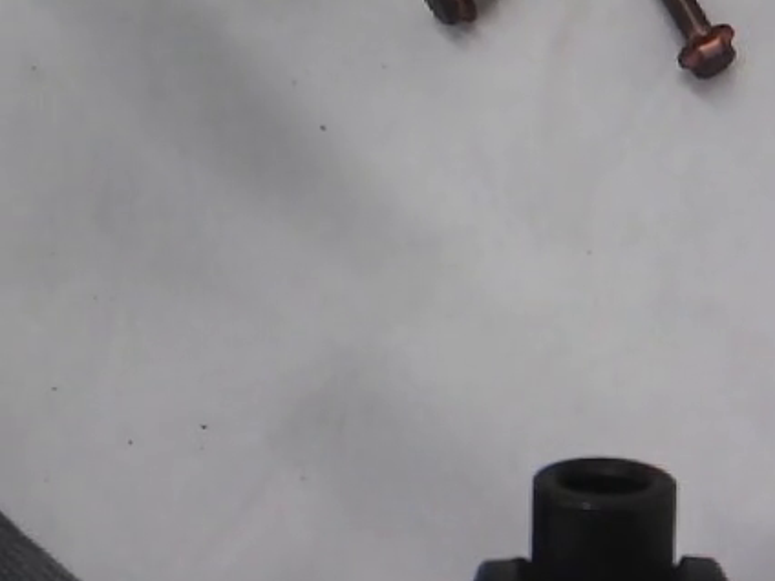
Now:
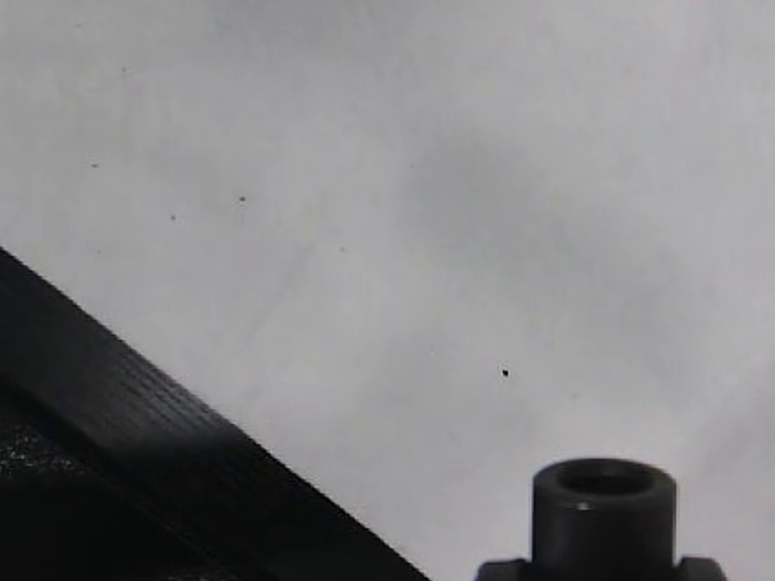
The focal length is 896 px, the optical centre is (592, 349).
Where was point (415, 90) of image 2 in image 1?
[336, 318]
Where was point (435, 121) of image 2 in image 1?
[352, 349]
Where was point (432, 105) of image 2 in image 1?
[350, 333]
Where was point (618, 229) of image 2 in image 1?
[517, 464]
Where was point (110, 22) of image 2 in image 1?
[43, 228]
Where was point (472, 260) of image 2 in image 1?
[373, 483]
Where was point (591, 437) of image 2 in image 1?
out of view
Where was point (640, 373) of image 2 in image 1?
out of view
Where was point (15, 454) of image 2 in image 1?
out of view
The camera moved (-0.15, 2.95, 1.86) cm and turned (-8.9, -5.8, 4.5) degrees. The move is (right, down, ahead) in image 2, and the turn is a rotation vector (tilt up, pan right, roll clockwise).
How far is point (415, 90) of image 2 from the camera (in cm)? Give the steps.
Match in image 1: (336, 318)
Lens distortion: small
Corrected for the turn = (336, 318) rotated by (8.9, 5.8, -4.5) degrees = (421, 196)
Shift in y = 196 − 90 = 106 px
Pixels from centre = 196 − 349 = -153 px
Depth = (focal length × move down − pixels from centre × move ahead) ÷ shift = (896 × 2.95 − (-153) × 1.86) ÷ 106 = (2643.2 − (-284.58)) ÷ 106 = 2927.78 ÷ 106 = 27.6 cm
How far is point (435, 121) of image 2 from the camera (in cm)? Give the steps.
Match in image 1: (352, 349)
Lens distortion: small
Corrected for the turn = (352, 349) rotated by (8.9, 5.8, -4.5) degrees = (440, 225)
Shift in y = 225 − 121 = 104 px
Pixels from centre = 225 − 349 = -124 px
Depth = (focal length × move down − pixels from centre × move ahead) ÷ shift = (896 × 2.95 − (-124) × 1.86) ÷ 104 = (2643.2 − (-230.64)) ÷ 104 = 2873.84 ÷ 104 = 27.6 cm
